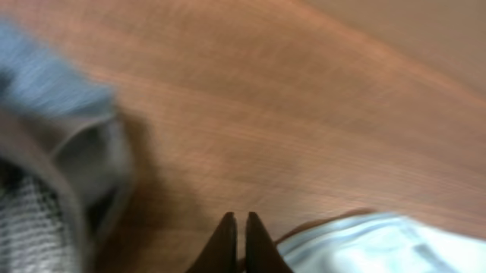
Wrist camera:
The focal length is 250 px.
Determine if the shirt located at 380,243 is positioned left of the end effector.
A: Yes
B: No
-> B
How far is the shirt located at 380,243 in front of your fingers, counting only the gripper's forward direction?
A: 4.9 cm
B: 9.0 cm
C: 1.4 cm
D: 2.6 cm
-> A
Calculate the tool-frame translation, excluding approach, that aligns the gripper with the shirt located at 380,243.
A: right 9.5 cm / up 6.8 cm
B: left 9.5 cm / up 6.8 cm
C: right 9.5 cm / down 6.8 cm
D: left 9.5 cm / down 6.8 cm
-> C
